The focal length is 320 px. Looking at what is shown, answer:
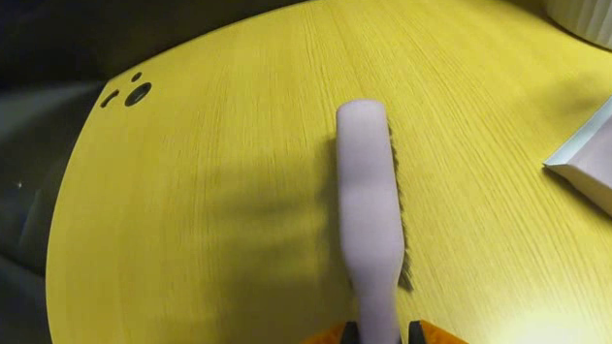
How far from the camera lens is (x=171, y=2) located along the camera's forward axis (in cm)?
37.7

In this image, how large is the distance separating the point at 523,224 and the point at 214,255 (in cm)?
23.4

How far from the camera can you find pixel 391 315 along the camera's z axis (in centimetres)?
12.3

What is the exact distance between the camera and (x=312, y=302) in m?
0.190

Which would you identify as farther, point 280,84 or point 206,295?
point 280,84

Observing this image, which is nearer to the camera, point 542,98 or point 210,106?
point 542,98

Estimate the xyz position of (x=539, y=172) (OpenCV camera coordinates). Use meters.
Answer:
(0.179, -0.002, 0.191)

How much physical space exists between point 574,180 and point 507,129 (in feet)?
0.252

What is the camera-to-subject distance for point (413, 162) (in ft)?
0.741

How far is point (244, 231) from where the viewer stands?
0.236 meters

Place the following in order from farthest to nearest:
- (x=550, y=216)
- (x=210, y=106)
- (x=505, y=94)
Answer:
(x=210, y=106) → (x=505, y=94) → (x=550, y=216)

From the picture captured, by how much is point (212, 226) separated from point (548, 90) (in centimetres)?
34.6

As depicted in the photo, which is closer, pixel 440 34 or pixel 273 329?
pixel 273 329

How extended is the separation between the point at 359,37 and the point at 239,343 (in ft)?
1.210

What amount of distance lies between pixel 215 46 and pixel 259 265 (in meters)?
0.369

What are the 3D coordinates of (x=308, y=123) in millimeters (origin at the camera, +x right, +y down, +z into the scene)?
(2, -49, 276)

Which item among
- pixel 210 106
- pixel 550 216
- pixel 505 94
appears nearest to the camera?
pixel 550 216

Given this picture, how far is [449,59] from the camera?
28.0 cm

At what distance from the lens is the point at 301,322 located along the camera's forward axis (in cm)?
18.4

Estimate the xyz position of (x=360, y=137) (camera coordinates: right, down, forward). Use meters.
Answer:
(0.030, -0.022, 0.171)

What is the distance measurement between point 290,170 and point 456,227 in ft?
0.454

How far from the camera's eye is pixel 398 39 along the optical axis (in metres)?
0.316

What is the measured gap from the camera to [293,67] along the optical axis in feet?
1.089
